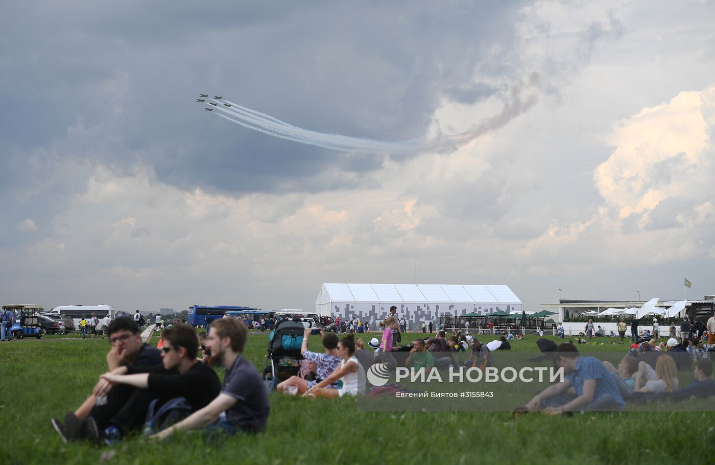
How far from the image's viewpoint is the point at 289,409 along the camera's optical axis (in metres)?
8.67

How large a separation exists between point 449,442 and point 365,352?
573cm

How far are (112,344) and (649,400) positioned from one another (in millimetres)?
7339

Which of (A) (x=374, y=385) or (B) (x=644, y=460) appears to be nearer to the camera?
(B) (x=644, y=460)

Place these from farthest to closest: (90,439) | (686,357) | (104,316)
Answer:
(104,316) > (686,357) > (90,439)

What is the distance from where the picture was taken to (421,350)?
580 inches

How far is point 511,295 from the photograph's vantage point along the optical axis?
2406 inches

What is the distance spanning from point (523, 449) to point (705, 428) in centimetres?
227

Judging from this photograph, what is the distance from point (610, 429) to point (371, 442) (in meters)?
2.60

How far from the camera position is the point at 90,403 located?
6078 millimetres

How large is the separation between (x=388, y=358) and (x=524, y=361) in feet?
14.7

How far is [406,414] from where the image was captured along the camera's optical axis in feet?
26.8

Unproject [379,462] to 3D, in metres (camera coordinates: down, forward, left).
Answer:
(1.94, 5.41, -0.19)

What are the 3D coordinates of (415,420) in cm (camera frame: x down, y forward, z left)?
(222, 755, -68)

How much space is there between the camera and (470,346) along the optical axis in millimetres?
24266

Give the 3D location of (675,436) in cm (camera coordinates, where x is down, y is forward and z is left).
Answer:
(208, 655, -325)

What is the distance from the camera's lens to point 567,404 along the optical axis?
7.55 m

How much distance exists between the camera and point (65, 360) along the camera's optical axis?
18.6m

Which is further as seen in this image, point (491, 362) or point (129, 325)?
point (491, 362)

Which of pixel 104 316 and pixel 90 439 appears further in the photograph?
pixel 104 316

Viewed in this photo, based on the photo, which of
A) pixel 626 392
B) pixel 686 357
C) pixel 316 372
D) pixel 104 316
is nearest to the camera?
pixel 626 392

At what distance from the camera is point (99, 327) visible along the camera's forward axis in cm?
5750

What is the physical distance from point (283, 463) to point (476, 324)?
51249 millimetres
